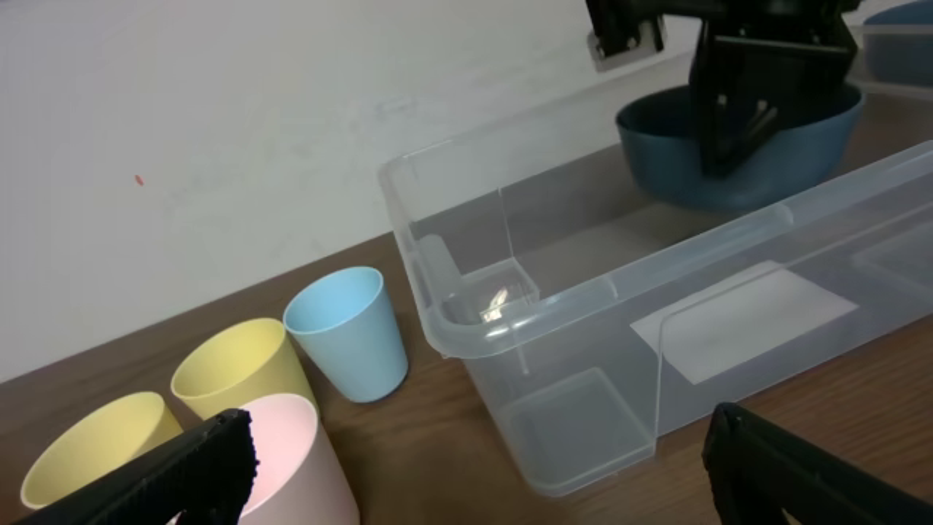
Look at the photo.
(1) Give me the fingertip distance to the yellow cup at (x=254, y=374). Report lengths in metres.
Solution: 0.241 metres
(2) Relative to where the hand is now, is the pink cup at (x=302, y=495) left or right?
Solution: Left
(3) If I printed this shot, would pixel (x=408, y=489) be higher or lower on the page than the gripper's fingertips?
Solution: Lower
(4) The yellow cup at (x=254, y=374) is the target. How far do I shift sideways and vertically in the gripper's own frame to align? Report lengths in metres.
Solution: 0.134 metres to the left, 0.118 metres down
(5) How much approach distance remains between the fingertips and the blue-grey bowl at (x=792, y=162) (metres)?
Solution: 0.220 metres
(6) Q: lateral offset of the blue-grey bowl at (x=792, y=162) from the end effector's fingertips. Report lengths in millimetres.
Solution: 201 millimetres to the right
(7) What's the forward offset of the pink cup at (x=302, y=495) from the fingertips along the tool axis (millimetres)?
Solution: 78 millimetres
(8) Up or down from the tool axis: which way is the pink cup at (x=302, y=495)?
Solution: Down
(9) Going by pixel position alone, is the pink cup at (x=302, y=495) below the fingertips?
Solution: Yes
